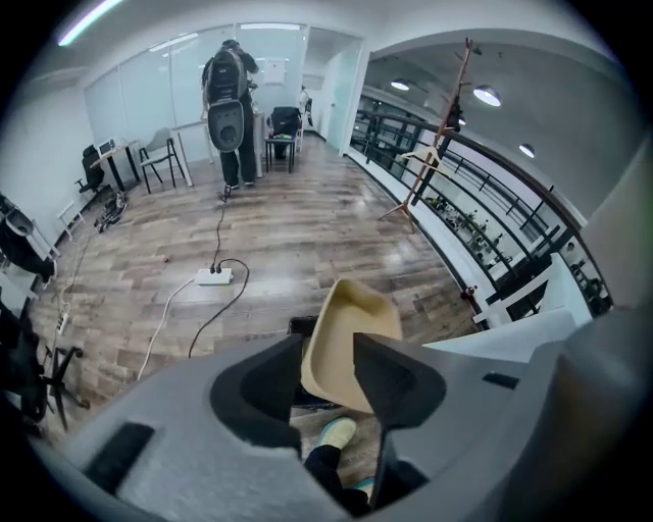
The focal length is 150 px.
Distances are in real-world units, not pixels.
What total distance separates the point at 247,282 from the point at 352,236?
2.681 ft

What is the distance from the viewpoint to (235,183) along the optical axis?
137.3cm

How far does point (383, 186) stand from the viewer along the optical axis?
190.1 centimetres

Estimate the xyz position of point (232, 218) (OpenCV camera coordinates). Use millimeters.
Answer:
(-765, -331, 1121)

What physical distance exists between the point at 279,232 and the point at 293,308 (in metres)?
0.580

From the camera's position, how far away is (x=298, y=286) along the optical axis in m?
0.841

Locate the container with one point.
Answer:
(347, 332)

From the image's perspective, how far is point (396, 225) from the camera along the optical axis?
1.396 meters

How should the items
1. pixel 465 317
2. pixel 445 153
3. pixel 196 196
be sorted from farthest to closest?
pixel 196 196 > pixel 445 153 > pixel 465 317

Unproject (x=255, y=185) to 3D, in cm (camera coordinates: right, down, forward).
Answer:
(-77.5, -81.7, 151.2)

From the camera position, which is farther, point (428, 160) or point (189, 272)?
point (428, 160)

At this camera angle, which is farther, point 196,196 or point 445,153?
point 196,196

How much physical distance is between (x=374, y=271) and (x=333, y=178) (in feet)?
4.748

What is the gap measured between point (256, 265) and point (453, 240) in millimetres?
1766

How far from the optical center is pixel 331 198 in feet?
5.003

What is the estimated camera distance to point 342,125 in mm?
2387

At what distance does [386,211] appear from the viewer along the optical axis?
1.538m

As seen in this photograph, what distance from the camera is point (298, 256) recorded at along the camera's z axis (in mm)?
979
